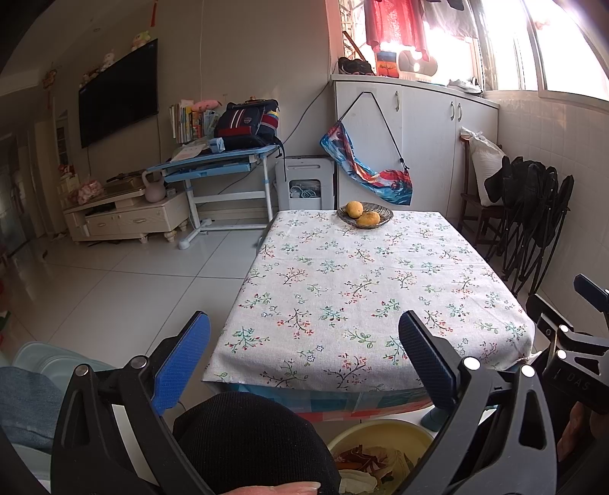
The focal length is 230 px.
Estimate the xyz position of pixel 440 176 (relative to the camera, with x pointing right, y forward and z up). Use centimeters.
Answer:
(90.6, 131.2, 47.3)

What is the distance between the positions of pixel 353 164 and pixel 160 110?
1565 millimetres

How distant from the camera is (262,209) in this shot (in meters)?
1.71

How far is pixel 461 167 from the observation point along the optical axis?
125.4 cm

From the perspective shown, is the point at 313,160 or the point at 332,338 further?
the point at 313,160

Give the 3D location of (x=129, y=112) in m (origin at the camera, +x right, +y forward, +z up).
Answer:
(-1.477, 1.335, 1.156)

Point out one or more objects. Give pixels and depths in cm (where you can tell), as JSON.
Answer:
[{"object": "trash", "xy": [375, 463]}, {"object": "counter", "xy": [343, 289], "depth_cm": 37.3}, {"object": "yellow bin", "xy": [381, 438], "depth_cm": 32.8}, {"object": "floral-clothed table", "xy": [365, 289], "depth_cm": 37.2}]

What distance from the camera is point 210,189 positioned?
165.2 centimetres

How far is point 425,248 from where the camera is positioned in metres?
0.47

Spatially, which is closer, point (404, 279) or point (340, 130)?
point (404, 279)

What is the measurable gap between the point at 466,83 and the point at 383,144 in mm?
798

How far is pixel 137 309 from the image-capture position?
923 millimetres

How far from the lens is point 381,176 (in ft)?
4.30

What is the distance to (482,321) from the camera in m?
0.27

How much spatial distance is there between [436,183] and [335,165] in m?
0.69

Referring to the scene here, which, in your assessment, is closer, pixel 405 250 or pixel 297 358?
pixel 297 358

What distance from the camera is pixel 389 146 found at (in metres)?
1.25

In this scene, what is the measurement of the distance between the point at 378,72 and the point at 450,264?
5.353ft
